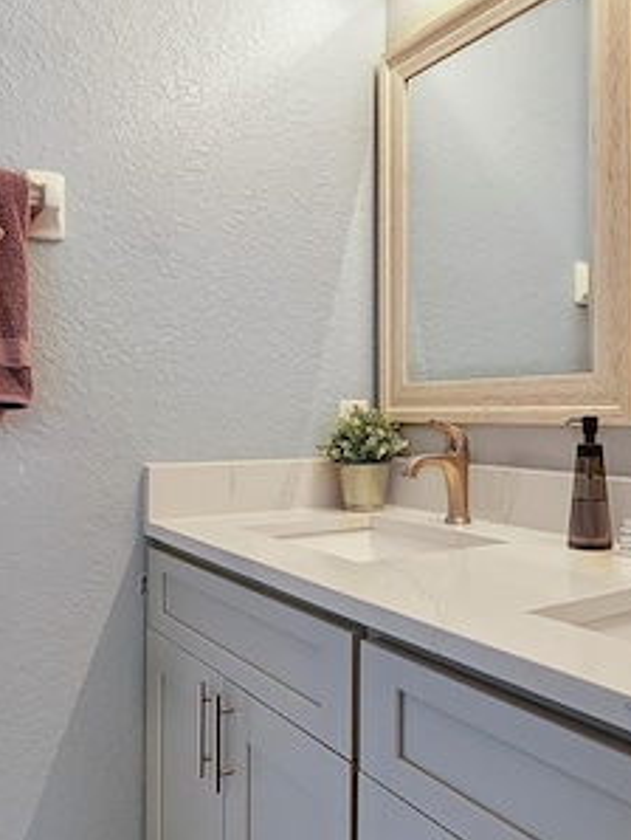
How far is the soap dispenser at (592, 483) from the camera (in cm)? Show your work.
Edges: (590, 414), (590, 551)
Physical size ~ 20.1 cm
Size in the image = 551 - 414 = 137 px
Focal length ~ 820 px
Distance from the camera = focal length * physical size / size in the image = 820 * 20.1 / 137 = 120.3 cm
